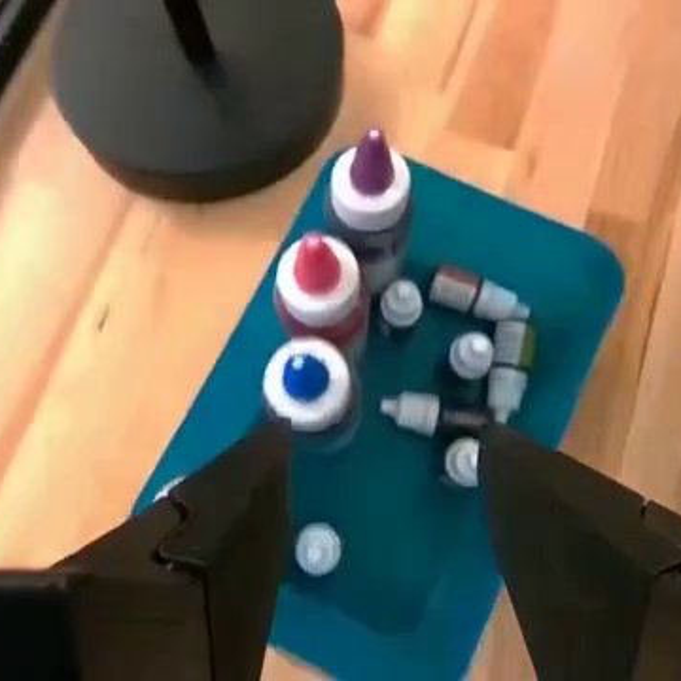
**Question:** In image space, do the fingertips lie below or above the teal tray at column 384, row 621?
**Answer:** Above.

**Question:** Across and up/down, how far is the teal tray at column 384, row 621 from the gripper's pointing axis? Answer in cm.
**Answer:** Right by 0.8 cm, down by 14.5 cm.

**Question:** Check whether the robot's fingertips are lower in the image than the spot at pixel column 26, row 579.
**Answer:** No.

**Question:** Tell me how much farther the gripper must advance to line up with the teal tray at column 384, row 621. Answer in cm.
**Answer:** 11.0 cm.

